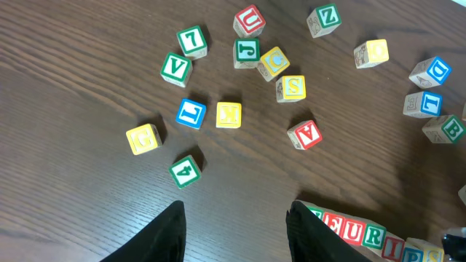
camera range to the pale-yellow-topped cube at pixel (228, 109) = 293 mm
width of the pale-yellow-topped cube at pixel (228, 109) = 29 mm
